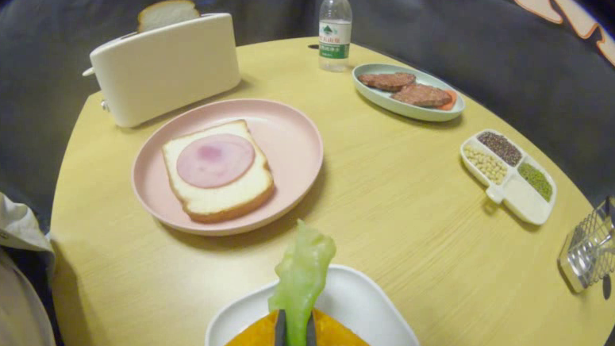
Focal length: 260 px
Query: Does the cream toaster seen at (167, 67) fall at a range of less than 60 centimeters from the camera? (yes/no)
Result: Yes.
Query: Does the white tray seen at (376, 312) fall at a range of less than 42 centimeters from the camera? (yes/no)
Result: Yes.
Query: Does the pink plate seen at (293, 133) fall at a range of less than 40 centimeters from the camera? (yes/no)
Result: Yes.
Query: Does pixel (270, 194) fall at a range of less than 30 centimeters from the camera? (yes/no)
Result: Yes.
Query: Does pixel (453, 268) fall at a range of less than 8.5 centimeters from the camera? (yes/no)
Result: No.
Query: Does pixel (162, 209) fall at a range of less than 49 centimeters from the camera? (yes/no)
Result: Yes.
